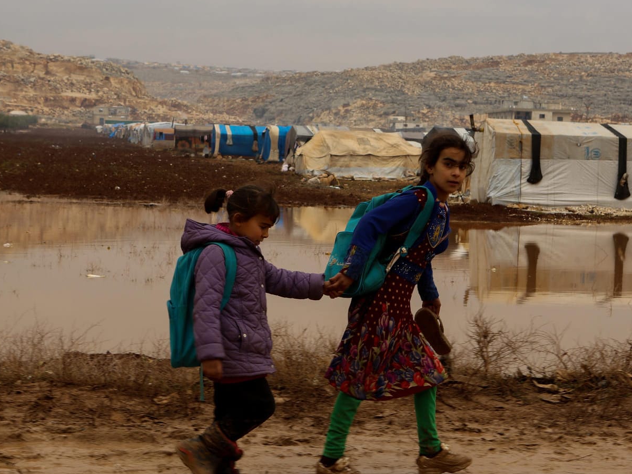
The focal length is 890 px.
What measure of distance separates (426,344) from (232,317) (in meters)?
0.92

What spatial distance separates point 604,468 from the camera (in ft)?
13.3

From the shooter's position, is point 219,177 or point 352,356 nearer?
point 352,356

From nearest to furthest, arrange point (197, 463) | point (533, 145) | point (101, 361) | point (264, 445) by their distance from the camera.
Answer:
point (197, 463) < point (264, 445) < point (101, 361) < point (533, 145)

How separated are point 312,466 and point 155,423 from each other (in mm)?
975

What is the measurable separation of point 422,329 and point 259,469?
38.1 inches

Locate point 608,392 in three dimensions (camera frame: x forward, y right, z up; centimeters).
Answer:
(517, 170, -90)

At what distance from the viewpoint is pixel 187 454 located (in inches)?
140

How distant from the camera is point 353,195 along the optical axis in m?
24.2

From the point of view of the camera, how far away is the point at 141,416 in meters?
4.68

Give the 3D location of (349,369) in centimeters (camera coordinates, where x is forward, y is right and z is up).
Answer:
(385, 14, -57)

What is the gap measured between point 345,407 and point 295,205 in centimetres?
1688

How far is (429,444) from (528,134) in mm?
18838

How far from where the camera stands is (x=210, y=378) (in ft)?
11.2

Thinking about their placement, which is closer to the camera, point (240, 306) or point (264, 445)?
point (240, 306)

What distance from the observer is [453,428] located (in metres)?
4.69

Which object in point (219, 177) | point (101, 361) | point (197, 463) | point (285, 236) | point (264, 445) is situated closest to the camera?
point (197, 463)

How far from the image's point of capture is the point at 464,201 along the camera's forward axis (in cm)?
2288

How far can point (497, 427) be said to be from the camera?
4.70 metres

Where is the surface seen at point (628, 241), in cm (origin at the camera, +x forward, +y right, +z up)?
(1530, 537, -8)

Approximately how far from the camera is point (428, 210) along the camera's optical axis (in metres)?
3.81

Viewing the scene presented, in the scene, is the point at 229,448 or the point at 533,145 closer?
the point at 229,448

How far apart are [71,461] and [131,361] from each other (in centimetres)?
164
